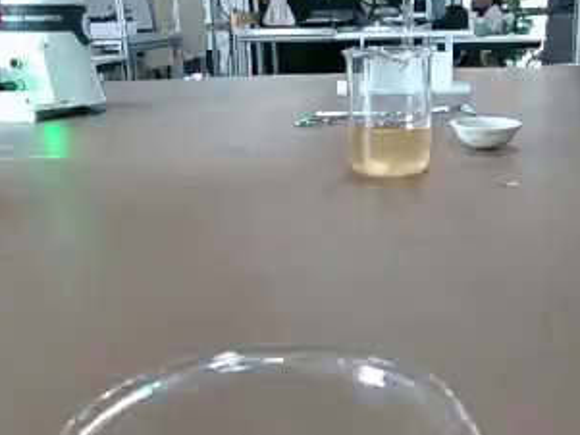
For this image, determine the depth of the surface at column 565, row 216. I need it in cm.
About 48.0 centimeters

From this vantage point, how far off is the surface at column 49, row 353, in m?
About 0.311 meters

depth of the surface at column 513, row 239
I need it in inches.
About 17.2 inches

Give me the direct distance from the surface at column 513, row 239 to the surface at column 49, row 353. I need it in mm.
About 267 millimeters

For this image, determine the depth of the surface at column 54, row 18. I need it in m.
About 1.084 meters

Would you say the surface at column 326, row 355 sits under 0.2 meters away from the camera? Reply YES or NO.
NO

